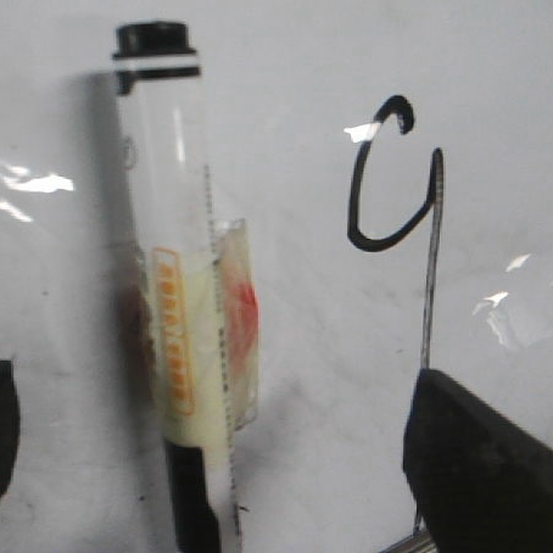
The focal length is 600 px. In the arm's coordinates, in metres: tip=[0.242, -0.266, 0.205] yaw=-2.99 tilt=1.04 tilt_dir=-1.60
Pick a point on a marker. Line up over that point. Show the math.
Marker: pixel (160, 83)
Where the gripper would land: (201, 421)
Offset right in the picture ~ -0.025 m
Offset up in the picture ~ 0.038 m
Picture right, in the arm's axes = (cos(yaw), sin(yaw)) = (cos(-2.99), sin(-2.99)) = (-0.989, -0.151)
Picture up, in the arm's axes = (-sin(yaw), cos(yaw)) = (0.151, -0.989)
Move = offset right * picture right + offset up * picture up = -0.025 * (-0.989, -0.151) + 0.038 * (0.151, -0.989) = (0.030, -0.034) m
Target = tip + move = (0.242, -0.266) + (0.030, -0.034) = (0.272, -0.300) m
Distance to move = sqrt(0.030**2 + (-0.034)**2) = 0.045 m
Lined up to begin with (within 0.02 m)? 0.045 >= 0.02, so no
